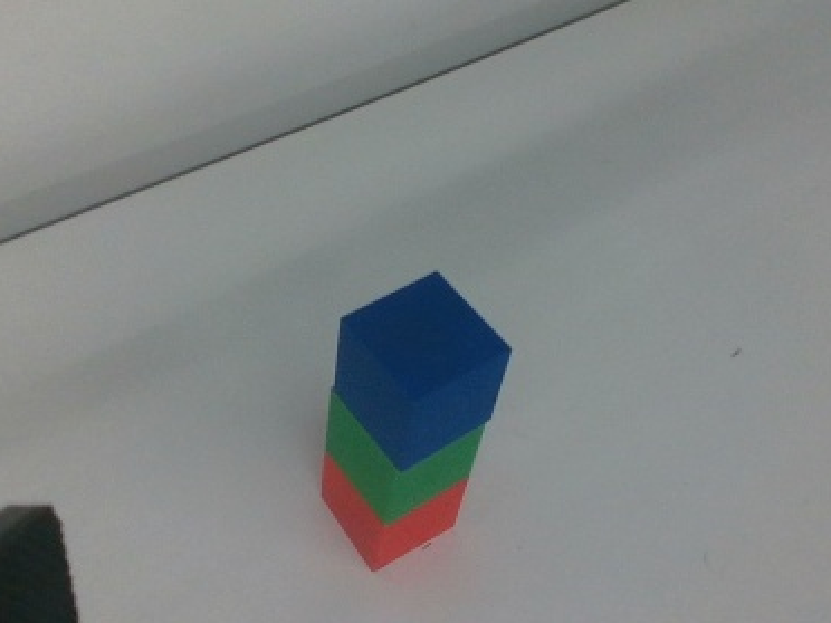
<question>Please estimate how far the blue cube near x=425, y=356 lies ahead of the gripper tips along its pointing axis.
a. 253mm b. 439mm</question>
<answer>a</answer>
